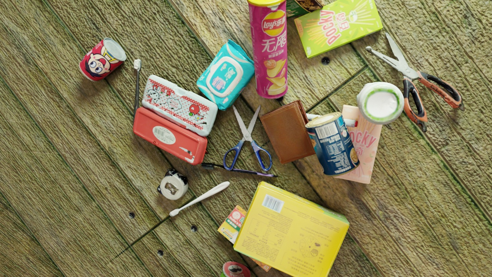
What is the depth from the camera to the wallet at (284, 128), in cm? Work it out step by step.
Opposite edges: (279, 107), (301, 158)
Actual span across the line of sight ~ 12.1 cm
Span in pixels = sqrt((301 - 279)**2 + (158 - 107)**2) = 56 px
Focal length ~ 350 px
Depth = focal length * actual span / span in pixels = 350 * 12.1 / 56 = 75.6 cm
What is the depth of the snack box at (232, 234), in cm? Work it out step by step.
Opposite edges: (221, 224), (271, 268)
Actual span across the line of sight ~ 15.8 cm
Span in pixels = sqrt((271 - 221)**2 + (268 - 224)**2) = 67 px
Depth = focal length * actual span / span in pixels = 350 * 15.8 / 67 = 82.5 cm
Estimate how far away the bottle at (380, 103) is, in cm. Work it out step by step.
Opposite edges: (357, 102), (404, 102)
Actual span across the line of sight ~ 8.6 cm
Span in pixels = 404 - 357 = 47 px
Depth = focal length * actual span / span in pixels = 350 * 8.6 / 47 = 64.0 cm
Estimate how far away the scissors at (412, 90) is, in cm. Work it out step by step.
Opposite edges: (365, 47), (426, 130)
Actual span across the line of sight ~ 19.6 cm
Span in pixels = sqrt((426 - 365)**2 + (130 - 47)**2) = 103 px
Depth = focal length * actual span / span in pixels = 350 * 19.6 / 103 = 66.6 cm
